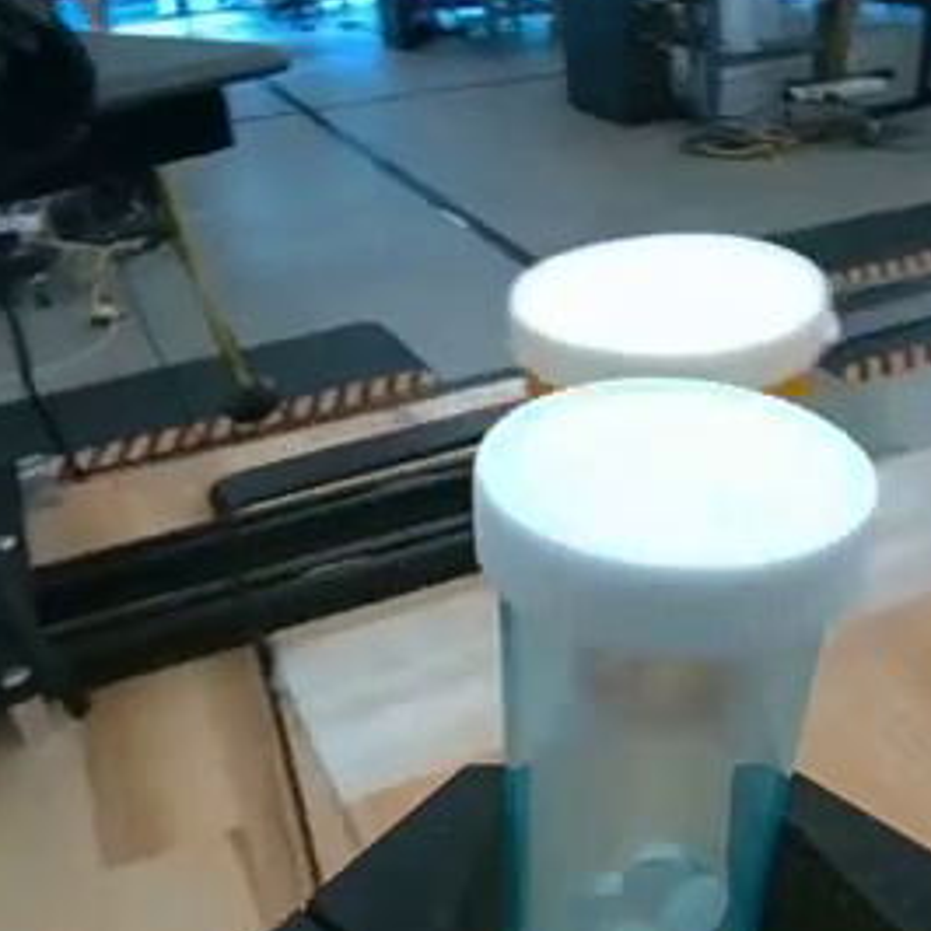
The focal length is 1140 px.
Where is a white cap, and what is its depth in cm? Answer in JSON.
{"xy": [673, 495], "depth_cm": 7.8}
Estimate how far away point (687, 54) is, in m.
4.611
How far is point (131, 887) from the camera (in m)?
0.359
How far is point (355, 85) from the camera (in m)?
5.456
